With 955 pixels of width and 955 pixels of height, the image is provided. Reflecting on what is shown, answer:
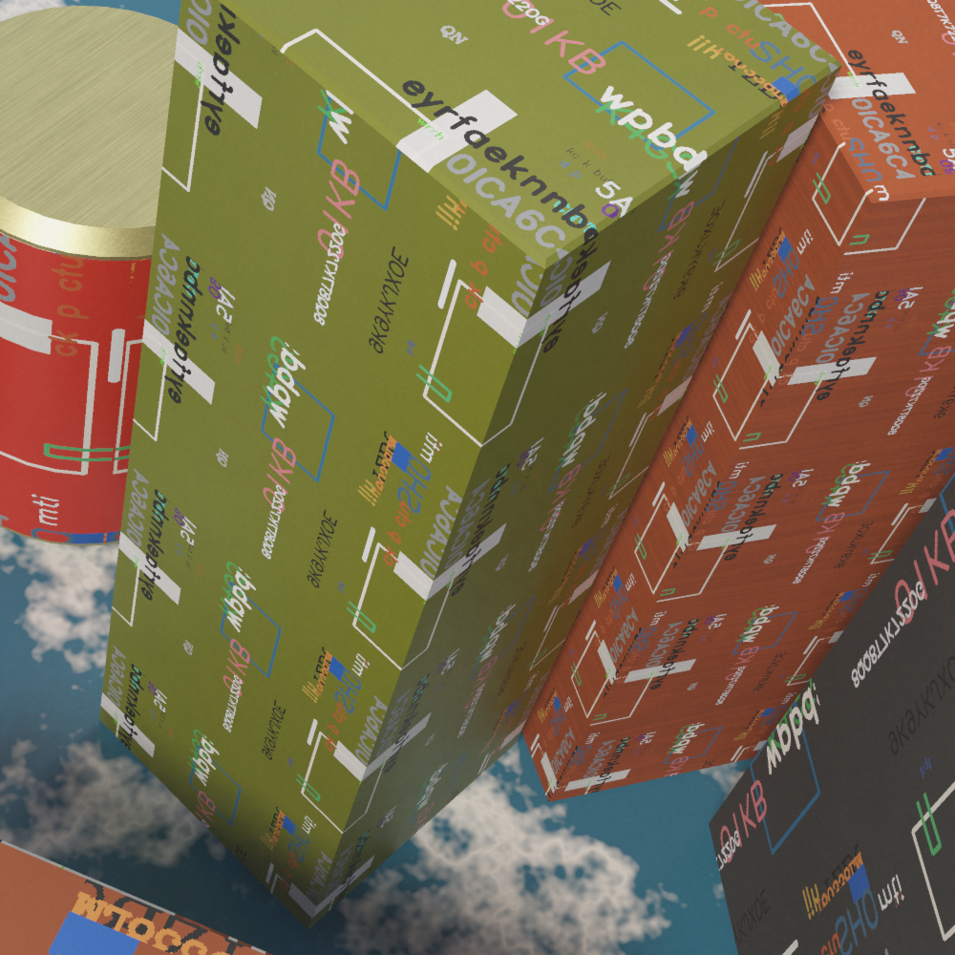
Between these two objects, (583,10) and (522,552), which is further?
(522,552)

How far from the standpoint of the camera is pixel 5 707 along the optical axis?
1.385ft

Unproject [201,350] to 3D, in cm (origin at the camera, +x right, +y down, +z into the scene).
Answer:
(-4.6, -2.1, 30.8)

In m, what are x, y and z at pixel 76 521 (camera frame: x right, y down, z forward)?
(-0.094, 0.010, 0.439)

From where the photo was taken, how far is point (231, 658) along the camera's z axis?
361 millimetres

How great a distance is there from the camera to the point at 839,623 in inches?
15.99

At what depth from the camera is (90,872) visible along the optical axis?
0.403 meters

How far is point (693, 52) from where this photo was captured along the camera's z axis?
0.889 ft

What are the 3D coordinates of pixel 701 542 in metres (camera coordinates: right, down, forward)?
(0.043, 0.012, 0.354)

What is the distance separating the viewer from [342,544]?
0.310 m

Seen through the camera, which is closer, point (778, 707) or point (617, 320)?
point (617, 320)

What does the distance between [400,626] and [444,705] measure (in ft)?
0.177

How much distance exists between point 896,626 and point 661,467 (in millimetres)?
54

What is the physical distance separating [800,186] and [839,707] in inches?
4.83

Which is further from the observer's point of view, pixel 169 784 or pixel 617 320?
pixel 169 784

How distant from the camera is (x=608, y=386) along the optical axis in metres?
0.298

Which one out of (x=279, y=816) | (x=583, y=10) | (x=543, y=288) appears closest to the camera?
(x=543, y=288)

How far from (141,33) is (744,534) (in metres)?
0.170

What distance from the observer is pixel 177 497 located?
0.341 m

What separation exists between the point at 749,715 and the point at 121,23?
8.28 inches

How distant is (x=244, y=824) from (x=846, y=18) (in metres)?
0.208

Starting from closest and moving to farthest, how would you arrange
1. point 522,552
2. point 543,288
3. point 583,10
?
point 543,288, point 583,10, point 522,552

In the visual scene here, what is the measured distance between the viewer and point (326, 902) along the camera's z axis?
40.1 cm
